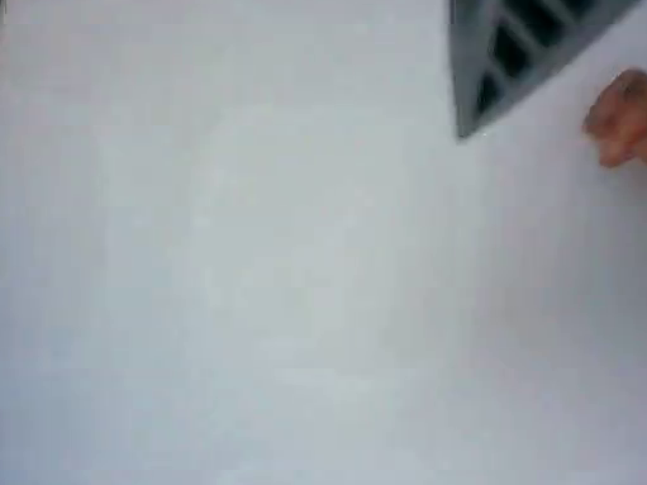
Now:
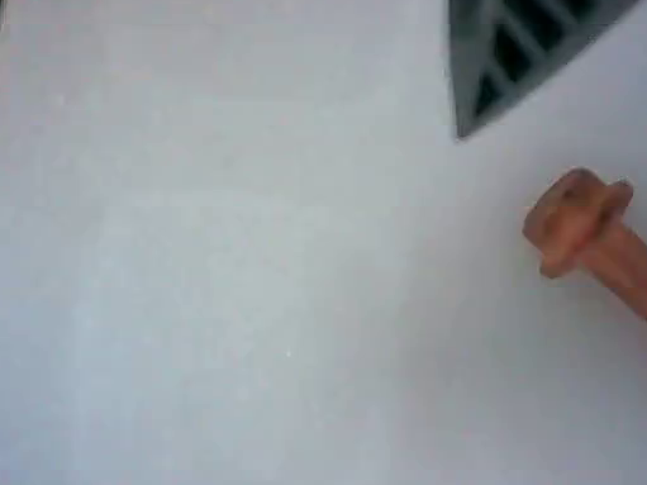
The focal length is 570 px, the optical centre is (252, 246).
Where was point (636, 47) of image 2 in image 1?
[554, 117]
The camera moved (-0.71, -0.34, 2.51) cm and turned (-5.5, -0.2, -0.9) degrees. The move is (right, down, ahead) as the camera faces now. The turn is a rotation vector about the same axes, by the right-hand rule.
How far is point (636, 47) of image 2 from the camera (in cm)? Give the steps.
In image 1: (554, 117)
Lens distortion: small
Without the rotation = (554, 117) rotated by (5.5, 0.2, 0.9) degrees = (567, 63)
Shift in x = 567 - 636 = -69 px
Pixels from centre = 567 - 252 = 315 px
Depth = (focal length × move right - pixels from centre × move ahead) / shift = (570 × (-0.71) - 315 × 2.51) / (-69) = (-404.7 - 790.65) / (-69) = -1195.35 / (-69) = 17.3 cm
